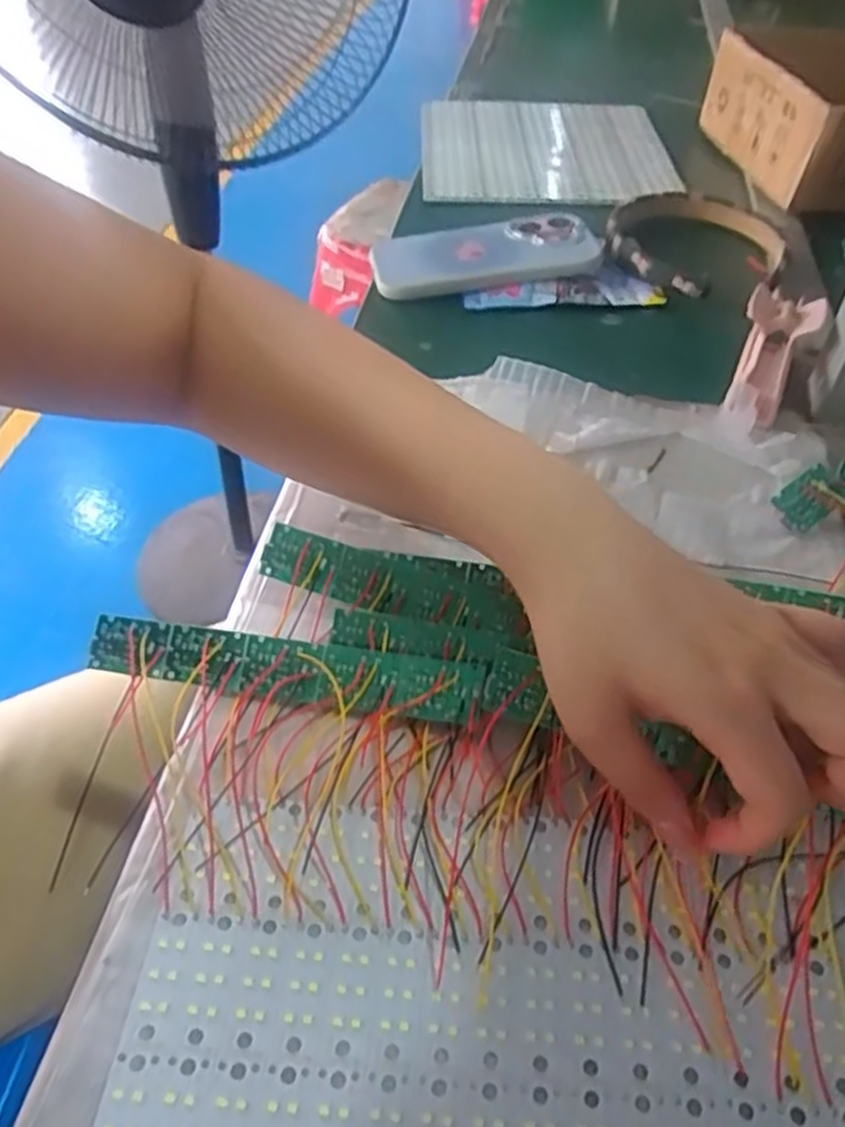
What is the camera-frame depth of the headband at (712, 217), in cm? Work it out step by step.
Opposite edges: (606, 224), (783, 268)
True size across the view ~ 14.3 cm
Size in pixels = sqrt((783 - 606)**2 + (268 - 224)**2) = 182 px
Focal length ~ 780 px
Depth = focal length * true size / size in pixels = 780 * 14.3 / 182 = 61.3 cm
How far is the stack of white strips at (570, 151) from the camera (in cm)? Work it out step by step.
Opposite edges: (420, 158), (674, 163)
True size across the view ~ 24.3 cm
Size in pixels = sqrt((674 - 420)**2 + (163 - 158)**2) = 254 px
Depth = focal length * true size / size in pixels = 780 * 24.3 / 254 = 74.6 cm
